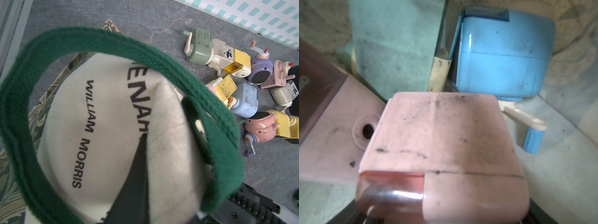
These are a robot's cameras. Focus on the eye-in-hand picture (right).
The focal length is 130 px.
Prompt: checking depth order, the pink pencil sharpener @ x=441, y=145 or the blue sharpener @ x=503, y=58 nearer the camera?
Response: The pink pencil sharpener is in front.

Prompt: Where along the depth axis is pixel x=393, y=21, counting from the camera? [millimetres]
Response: It's roughly 84 millimetres from the lens.

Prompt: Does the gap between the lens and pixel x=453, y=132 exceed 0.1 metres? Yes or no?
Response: No

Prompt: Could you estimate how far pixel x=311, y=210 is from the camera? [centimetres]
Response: Roughly 9.4 centimetres from the viewpoint.

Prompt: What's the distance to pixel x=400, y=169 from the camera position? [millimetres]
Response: Its depth is about 61 millimetres.

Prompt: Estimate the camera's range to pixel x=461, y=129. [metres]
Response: I'd estimate 0.076 metres.

